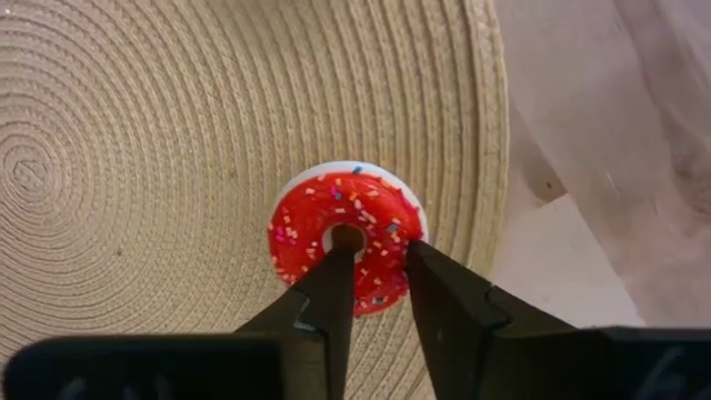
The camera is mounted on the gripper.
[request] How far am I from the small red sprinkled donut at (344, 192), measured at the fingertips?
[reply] 26mm from the fingertips.
